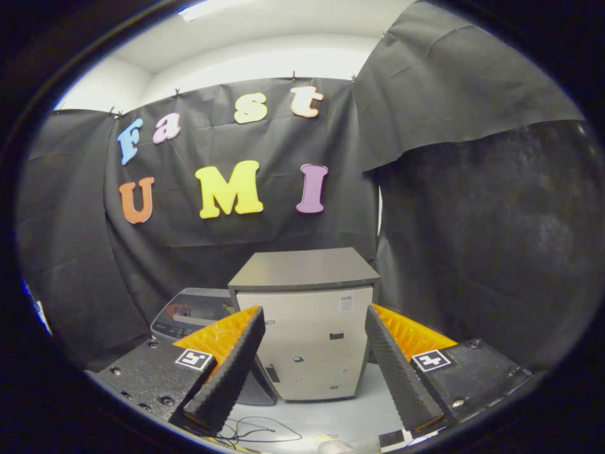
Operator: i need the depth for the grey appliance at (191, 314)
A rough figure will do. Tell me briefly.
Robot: 28 inches.
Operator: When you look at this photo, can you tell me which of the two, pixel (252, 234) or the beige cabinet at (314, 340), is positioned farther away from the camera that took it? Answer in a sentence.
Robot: My answer is pixel (252, 234).
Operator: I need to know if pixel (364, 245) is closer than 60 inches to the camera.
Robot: yes
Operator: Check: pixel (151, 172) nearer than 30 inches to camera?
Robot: no
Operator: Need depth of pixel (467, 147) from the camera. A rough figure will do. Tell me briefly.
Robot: 15 inches from the camera.
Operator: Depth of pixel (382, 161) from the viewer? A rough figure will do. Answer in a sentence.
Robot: It's 31 inches away.
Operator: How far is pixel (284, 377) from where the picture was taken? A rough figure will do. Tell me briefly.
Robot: Somewhere near 23 inches.
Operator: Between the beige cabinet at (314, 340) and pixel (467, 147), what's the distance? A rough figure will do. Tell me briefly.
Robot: Roughly 31 inches in a straight line.
